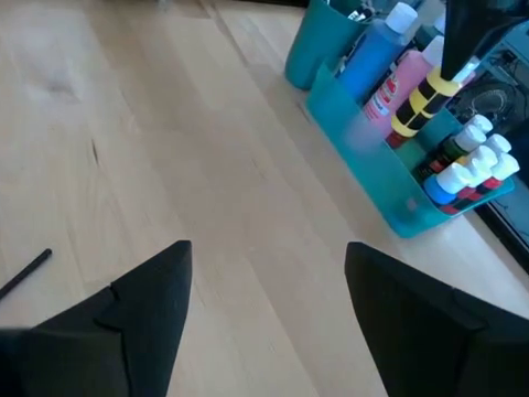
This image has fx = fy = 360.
How far forward of the tool tip is the white cap near (x=453, y=178), along the tool axis? 0.255m
Q: fingertip offset to the bottle near (x=381, y=43) in gripper frame? right by 0.152m, up by 0.076m, forward by 0.349m
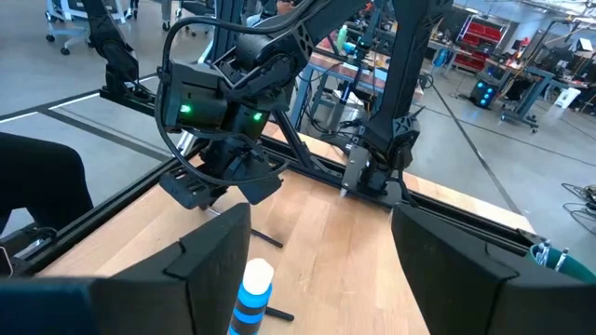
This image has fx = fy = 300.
How far forward of the tool tip is the white cap near (x=257, y=278), along the tool axis? 0.129m
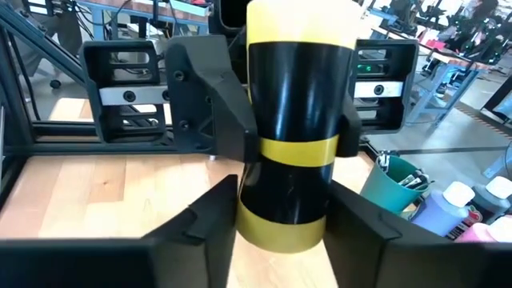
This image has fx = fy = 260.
How far forward of the tool tip is the white cap near (x=458, y=194), along the tool axis? 0.200m
